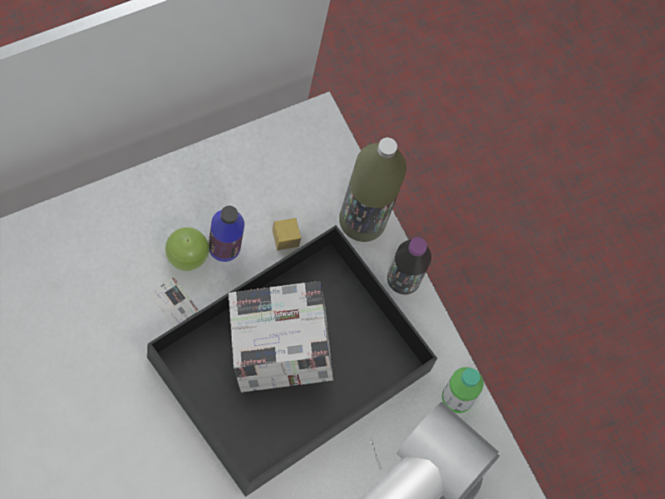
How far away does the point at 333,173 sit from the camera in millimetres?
3076

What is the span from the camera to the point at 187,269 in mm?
2930

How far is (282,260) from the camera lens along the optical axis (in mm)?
2917

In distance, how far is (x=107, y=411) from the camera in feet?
9.368

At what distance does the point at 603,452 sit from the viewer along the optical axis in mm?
3686

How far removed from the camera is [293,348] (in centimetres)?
279.0

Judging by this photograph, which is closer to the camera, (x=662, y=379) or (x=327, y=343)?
(x=327, y=343)

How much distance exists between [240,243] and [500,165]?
1.145 m

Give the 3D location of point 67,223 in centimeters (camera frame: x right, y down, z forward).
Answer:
(-47.3, -4.7, 297.7)

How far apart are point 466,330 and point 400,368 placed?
834 mm

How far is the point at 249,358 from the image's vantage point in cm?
278.7

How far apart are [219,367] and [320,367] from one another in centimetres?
20.4

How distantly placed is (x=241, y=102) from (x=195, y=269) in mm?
409

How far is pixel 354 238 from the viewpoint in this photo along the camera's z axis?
3024mm

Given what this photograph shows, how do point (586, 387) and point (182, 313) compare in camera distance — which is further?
point (586, 387)

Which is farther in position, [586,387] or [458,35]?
[458,35]

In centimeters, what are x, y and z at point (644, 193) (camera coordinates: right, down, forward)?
(73.8, -13.3, 394.2)
